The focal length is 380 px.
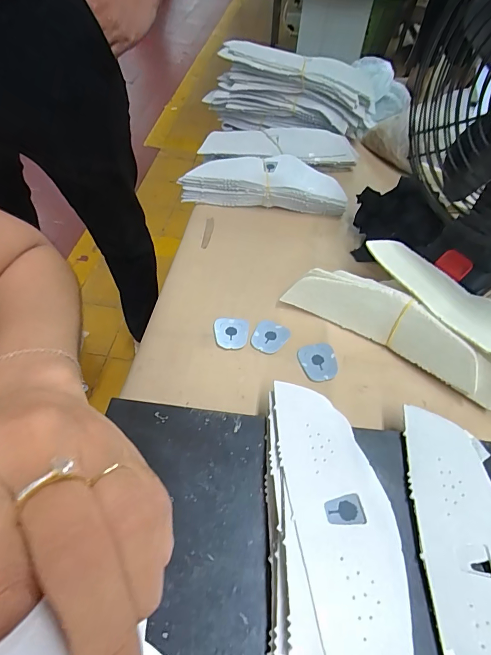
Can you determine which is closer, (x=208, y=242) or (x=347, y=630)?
(x=347, y=630)

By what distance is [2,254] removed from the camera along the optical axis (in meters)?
0.275

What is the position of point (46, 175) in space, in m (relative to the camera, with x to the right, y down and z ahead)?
(-0.367, -0.280, 0.705)

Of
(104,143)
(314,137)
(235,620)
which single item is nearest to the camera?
(235,620)

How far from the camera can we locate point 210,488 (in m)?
0.269

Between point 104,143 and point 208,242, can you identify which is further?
point 104,143

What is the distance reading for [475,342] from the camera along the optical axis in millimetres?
318

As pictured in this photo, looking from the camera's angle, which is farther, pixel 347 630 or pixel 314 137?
pixel 314 137

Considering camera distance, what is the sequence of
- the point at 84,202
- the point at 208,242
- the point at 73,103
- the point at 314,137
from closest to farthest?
the point at 208,242 < the point at 314,137 < the point at 73,103 < the point at 84,202

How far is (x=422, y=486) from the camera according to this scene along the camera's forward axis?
0.874ft

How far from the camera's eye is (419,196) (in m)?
0.426

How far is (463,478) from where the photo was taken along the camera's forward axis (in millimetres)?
270

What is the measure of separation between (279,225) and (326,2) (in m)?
1.939

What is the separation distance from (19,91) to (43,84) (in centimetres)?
4.1

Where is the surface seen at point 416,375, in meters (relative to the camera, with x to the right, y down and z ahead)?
(0.160, 0.045, 0.356)

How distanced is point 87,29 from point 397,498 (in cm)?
66.6

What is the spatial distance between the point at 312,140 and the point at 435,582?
515 mm

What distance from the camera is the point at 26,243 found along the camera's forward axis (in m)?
0.297

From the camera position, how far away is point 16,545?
0.352 feet

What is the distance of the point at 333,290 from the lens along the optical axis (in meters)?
0.368

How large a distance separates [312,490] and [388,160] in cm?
50.6

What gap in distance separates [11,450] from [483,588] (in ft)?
0.889

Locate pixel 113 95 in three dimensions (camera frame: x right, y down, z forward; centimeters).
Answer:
(-21.1, -37.2, 61.3)
